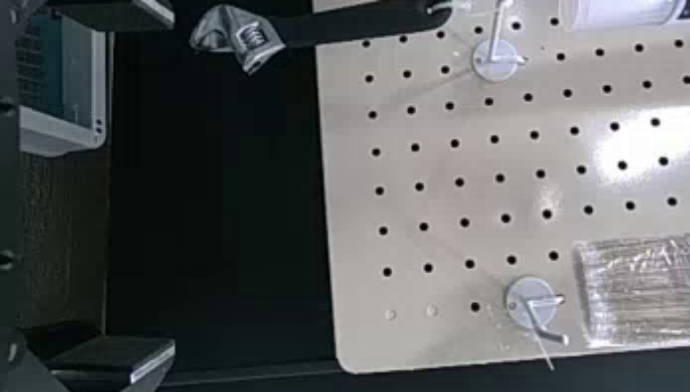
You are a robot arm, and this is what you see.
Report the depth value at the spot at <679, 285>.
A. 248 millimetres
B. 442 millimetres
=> A. 248 millimetres
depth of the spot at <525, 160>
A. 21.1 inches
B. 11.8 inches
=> B. 11.8 inches
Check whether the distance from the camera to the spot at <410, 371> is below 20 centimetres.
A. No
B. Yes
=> A. No
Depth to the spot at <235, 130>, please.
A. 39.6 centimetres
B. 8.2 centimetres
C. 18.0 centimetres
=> A. 39.6 centimetres
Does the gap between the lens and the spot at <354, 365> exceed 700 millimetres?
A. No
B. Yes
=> A. No
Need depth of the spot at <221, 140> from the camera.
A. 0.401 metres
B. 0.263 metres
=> A. 0.401 metres
